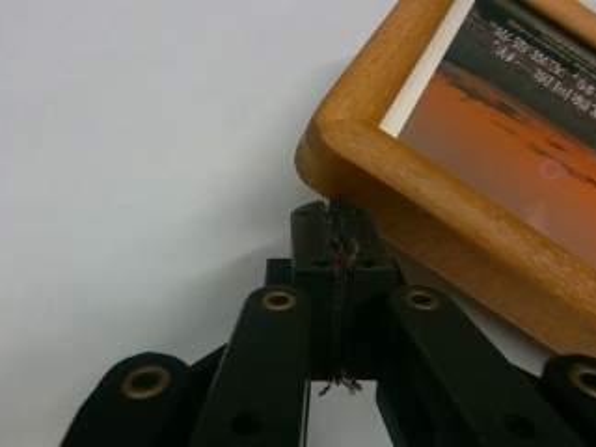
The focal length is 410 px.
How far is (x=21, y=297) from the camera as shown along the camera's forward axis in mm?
129

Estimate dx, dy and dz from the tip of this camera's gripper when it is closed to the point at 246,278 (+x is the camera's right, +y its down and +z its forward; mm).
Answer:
(-24, 11, 23)

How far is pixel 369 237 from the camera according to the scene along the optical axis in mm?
88

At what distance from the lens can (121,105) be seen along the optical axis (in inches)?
7.01

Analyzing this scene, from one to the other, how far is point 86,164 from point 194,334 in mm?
85

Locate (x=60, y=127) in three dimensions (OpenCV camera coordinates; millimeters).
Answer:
(-101, -41, 169)

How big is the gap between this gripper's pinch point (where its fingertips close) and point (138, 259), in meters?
0.07

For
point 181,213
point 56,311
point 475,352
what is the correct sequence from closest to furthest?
point 475,352 < point 56,311 < point 181,213

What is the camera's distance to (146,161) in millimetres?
162

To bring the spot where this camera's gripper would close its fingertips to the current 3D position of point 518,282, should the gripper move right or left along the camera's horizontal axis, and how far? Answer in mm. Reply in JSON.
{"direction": "right", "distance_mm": 46}

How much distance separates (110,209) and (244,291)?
0.199ft

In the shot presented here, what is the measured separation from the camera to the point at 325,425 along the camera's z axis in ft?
0.42

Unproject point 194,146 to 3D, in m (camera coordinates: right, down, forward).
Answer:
(-0.043, -0.032, 0.167)

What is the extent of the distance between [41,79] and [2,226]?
0.08 meters

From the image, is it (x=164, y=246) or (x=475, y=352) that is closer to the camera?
(x=475, y=352)

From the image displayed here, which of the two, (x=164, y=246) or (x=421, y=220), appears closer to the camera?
(x=421, y=220)

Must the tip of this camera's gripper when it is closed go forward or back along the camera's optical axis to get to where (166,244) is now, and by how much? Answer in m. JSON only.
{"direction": "forward", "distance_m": 0.028}

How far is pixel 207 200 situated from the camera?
15.3 cm

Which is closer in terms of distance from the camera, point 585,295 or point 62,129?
point 585,295

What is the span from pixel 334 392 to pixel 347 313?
0.06 m

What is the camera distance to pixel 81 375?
118mm

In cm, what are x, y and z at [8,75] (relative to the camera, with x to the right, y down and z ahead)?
(-13.6, -7.0, 18.5)

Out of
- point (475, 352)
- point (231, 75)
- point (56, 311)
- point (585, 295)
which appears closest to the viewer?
point (475, 352)

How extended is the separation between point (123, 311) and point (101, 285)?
1.3 centimetres

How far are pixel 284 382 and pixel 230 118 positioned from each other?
14.2cm

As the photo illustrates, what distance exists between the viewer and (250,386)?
5.4 cm

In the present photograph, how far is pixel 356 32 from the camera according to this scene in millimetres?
214
